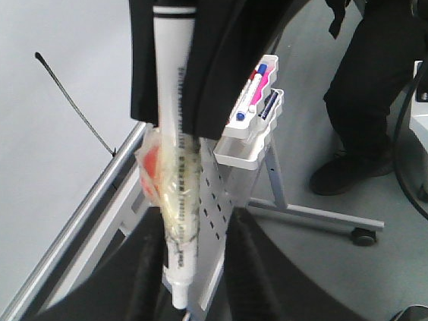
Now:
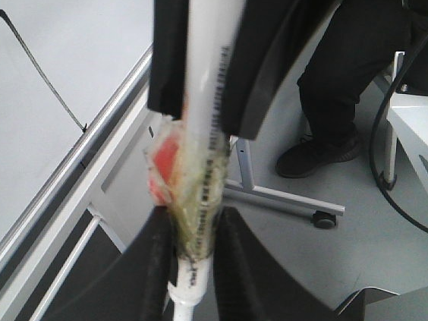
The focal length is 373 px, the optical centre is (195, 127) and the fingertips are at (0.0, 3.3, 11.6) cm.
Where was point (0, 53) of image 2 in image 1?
[38, 90]
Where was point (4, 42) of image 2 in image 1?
[41, 79]
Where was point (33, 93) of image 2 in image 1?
[66, 123]
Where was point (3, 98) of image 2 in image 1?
[41, 128]
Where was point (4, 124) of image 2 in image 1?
[43, 152]
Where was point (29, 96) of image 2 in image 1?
[63, 126]
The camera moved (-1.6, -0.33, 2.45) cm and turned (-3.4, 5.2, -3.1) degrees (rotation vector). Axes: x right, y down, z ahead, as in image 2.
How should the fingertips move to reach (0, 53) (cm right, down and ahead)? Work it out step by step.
Match in image 1: (38, 90)
Lens distortion: small
With the camera's turn undone = (38, 90) rotated by (3.4, -5.2, 3.1) degrees = (-2, 55)
Parallax in x = -2 − 0 = -2 px, too small to triangulate
Depth ≈ 29.9 cm
Right of the camera ≈ -15.4 cm
Down from the camera ≈ -5.9 cm
Offset = (right, down, depth) − fingertips = (-15.4, -5.9, 29.9) − (0.0, 3.3, 11.6) = (-15.4, -9.2, 18.3) cm
Between the fingers? no
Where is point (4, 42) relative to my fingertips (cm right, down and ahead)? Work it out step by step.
Match in image 1: (41, 79)
Lens distortion: small
With the camera's turn undone = (41, 79) rotated by (3.4, -5.2, 3.1) degrees = (1, 44)
Parallax in x = 1 − 4 = -3 px, too small to triangulate
Depth ≈ 30.1 cm
Right of the camera ≈ -15.2 cm
Down from the camera ≈ -6.8 cm
Offset = (right, down, depth) − fingertips = (-15.2, -6.8, 30.1) − (0.0, 3.3, 11.6) = (-15.2, -10.1, 18.5) cm
Between the fingers? no
